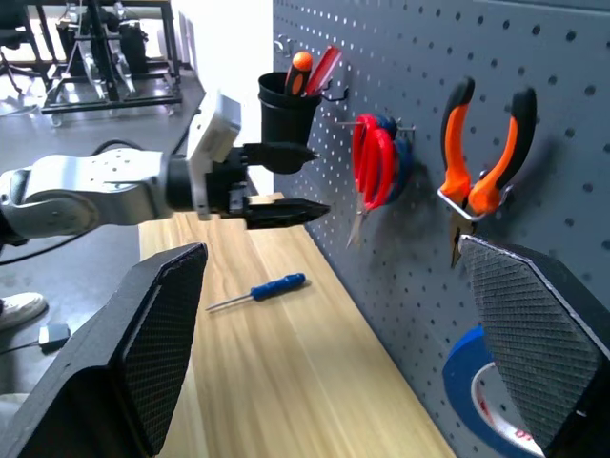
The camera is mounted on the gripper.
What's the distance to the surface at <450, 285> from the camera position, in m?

About 0.359 metres.

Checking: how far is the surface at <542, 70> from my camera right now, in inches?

9.3 inches, roughly.

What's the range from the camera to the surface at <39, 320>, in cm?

131.7 centimetres.

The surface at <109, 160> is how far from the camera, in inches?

The depth is 14.0 inches.

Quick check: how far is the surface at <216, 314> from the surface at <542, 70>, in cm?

Approximately 45.3 centimetres.

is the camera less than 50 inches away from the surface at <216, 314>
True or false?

True.

